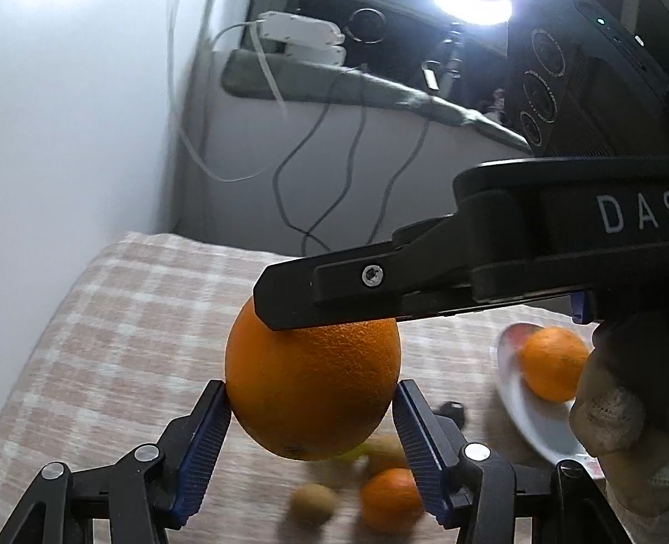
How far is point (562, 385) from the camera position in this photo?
233 mm

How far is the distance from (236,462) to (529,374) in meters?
0.253

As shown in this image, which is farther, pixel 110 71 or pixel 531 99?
pixel 110 71

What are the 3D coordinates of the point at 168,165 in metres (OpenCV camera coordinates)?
(-0.255, -0.171, 0.466)

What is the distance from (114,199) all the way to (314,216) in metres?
0.358

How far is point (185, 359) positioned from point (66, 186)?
18.0cm

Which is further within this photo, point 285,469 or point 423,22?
point 423,22

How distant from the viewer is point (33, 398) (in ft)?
0.474

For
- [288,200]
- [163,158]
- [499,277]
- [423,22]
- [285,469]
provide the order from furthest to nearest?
[423,22], [288,200], [163,158], [285,469], [499,277]

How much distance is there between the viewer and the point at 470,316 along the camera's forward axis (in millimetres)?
354

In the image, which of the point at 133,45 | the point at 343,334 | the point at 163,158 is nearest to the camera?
the point at 343,334

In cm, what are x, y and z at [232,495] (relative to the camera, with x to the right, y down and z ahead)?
(-5.4, 11.9, 14.8)

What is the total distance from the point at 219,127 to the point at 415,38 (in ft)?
3.389

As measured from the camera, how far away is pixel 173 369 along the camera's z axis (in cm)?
20.4

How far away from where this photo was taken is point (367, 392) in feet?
0.315

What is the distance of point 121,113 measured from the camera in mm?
279

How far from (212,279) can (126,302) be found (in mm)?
81

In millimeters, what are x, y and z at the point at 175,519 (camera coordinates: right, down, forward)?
(-33, 52, 52)

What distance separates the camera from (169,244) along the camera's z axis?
12.21 inches

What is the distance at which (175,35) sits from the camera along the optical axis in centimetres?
33.6

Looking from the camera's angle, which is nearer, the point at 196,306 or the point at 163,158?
the point at 196,306

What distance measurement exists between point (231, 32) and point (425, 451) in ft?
2.040

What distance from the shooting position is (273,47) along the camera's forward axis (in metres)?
0.495
